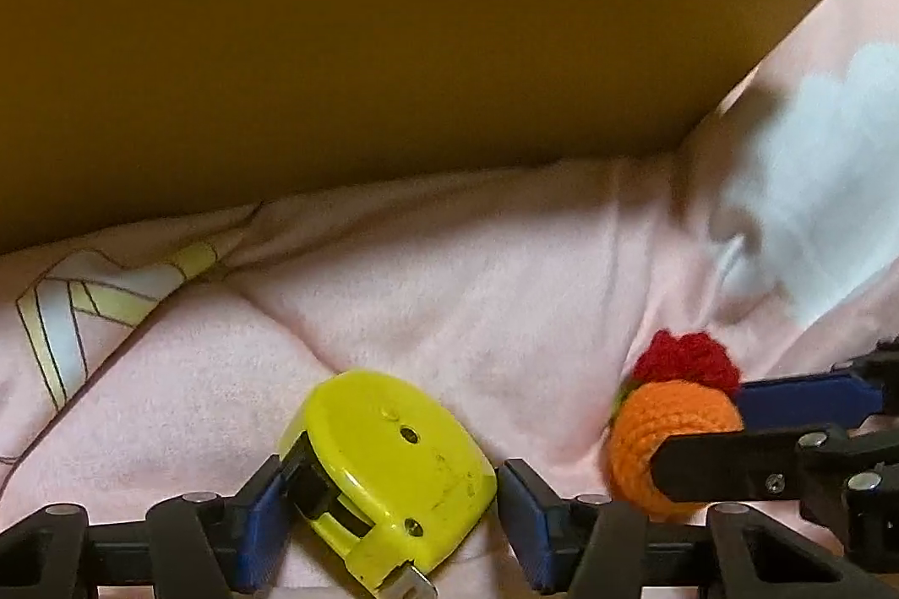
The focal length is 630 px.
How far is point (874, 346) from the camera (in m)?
0.179
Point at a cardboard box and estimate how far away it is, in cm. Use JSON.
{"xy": [69, 79], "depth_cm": 12.7}
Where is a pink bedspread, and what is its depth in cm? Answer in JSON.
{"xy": [886, 178], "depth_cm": 19.1}
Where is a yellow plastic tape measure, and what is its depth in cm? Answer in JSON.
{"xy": [384, 472], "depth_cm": 13.6}
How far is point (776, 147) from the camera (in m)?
0.209
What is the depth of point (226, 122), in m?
0.162
